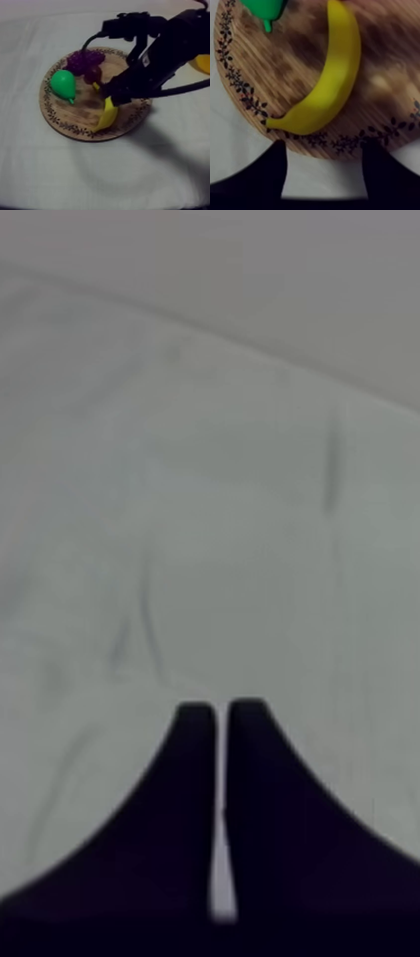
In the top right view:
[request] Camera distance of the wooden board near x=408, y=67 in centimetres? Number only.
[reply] 19.5
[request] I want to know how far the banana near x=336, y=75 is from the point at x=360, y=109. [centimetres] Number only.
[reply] 4.9
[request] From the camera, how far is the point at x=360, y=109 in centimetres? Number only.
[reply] 21.2
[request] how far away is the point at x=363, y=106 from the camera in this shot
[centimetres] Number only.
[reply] 21.1
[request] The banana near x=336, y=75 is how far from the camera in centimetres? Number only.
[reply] 18.4
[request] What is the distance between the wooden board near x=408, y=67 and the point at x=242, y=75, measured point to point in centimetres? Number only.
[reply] 18.0
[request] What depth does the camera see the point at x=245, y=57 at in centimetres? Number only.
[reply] 24.1
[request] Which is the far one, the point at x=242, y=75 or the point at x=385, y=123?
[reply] point at x=242, y=75
